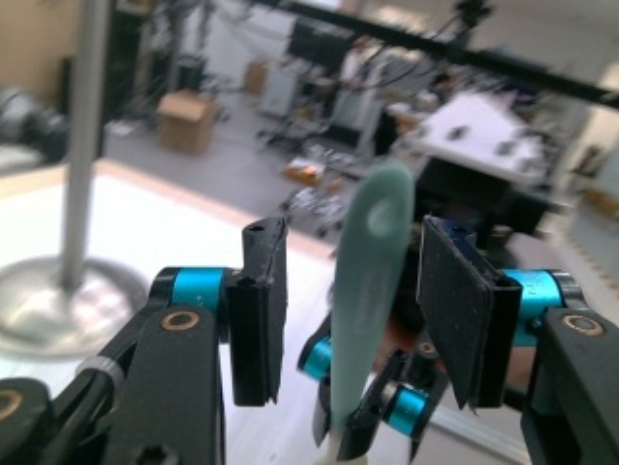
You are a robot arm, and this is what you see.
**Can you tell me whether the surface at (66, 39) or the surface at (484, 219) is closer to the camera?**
The surface at (484, 219) is closer.

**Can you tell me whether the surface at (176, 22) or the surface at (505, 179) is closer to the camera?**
The surface at (505, 179) is closer.

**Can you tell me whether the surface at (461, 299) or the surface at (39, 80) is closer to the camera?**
The surface at (461, 299) is closer.

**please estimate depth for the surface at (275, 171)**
Approximately 3.06 meters.

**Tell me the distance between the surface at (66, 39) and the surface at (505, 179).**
roughly 3.31 meters

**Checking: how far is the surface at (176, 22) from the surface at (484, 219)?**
Roughly 3.56 meters.

